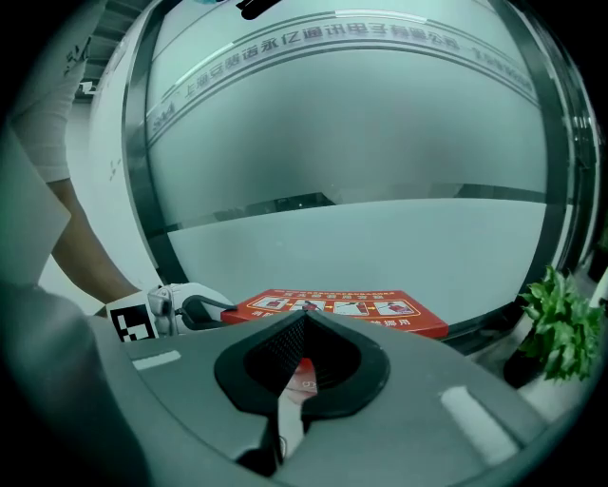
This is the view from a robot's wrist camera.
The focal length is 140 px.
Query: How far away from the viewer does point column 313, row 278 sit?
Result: The camera is separated from point column 313, row 278 by 48.0 centimeters.
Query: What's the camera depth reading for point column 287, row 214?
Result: The camera sees point column 287, row 214 at a depth of 41.9 centimeters.
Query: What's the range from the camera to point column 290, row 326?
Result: Relative to the camera, point column 290, row 326 sits at a depth of 8.4 centimeters.
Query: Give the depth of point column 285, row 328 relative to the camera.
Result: From the lens, point column 285, row 328 is about 8.0 centimeters away.
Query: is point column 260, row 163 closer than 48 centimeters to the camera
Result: Yes.
